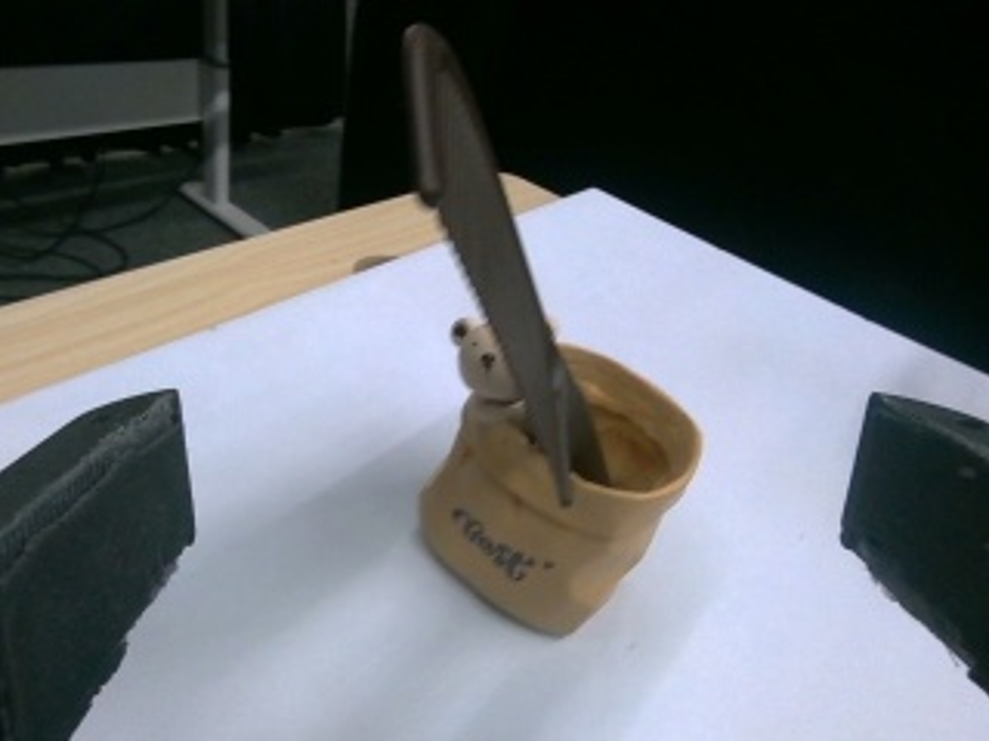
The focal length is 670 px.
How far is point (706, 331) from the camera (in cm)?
43.8
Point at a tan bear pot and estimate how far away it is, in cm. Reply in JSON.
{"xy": [542, 554], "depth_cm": 21.6}
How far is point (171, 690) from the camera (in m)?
0.201
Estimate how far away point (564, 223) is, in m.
0.529
